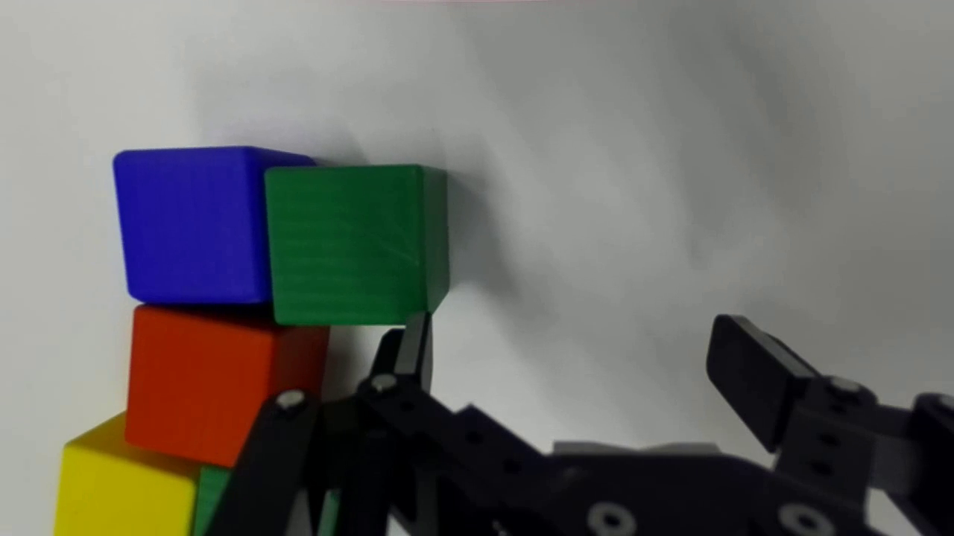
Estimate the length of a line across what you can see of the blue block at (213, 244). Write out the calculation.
Physical span ~ 4.9 cm
Opposite edges: (213, 147), (213, 303)
Span in pixels = 303 - 147 = 156 px
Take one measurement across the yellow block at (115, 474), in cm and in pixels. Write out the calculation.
Physical span ~ 4.9 cm
Opposite edges: (60, 474), (197, 474)
Span in pixels = 197 - 60 = 137 px
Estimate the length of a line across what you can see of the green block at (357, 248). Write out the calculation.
Physical span ~ 4.9 cm
Opposite edges: (356, 167), (359, 324)
Span in pixels = sqrt((359 - 356)**2 + (324 - 167)**2) = 157 px
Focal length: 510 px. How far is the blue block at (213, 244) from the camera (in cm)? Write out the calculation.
Distance = focal length * physical span / span in pixels = 510 * 4.9 / 156 = 16.0 cm
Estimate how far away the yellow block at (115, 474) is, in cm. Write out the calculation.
Distance = focal length * physical span / span in pixels = 510 * 4.9 / 137 = 18.2 cm
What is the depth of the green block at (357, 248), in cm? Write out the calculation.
Distance = focal length * physical span / span in pixels = 510 * 4.9 / 157 = 15.9 cm
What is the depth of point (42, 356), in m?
0.232
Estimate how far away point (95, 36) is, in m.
0.207
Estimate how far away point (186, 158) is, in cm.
15.9
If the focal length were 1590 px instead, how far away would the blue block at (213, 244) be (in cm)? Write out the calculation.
Distance = focal length * physical span / span in pixels = 1590 * 4.9 / 156 = 49.9 cm
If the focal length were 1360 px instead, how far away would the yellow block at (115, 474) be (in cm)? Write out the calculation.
Distance = focal length * physical span / span in pixels = 1360 * 4.9 / 137 = 48.6 cm
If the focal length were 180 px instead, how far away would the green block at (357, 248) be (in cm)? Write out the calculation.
Distance = focal length * physical span / span in pixels = 180 * 4.9 / 157 = 5.6 cm
